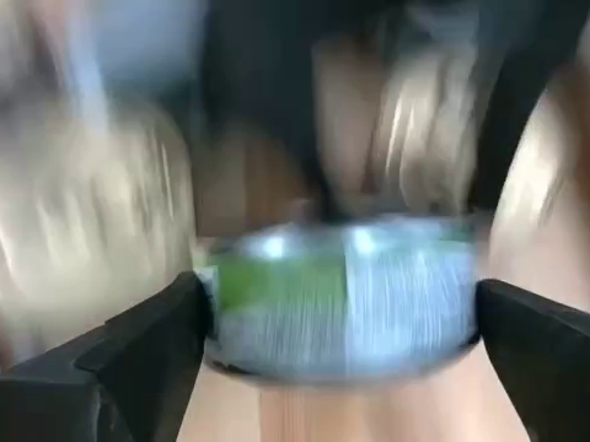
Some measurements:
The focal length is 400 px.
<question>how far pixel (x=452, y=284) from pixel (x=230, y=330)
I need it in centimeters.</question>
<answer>Around 5.4cm, point to point.</answer>
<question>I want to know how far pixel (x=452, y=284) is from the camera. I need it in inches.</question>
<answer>3.7in, roughly.</answer>
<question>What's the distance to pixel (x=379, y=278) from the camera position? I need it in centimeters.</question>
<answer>Looks like 8.9cm.</answer>
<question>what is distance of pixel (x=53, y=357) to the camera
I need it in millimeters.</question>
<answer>62mm, roughly.</answer>
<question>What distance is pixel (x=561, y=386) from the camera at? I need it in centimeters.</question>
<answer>Looks like 7.2cm.</answer>
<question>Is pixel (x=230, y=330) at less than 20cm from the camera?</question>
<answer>yes</answer>
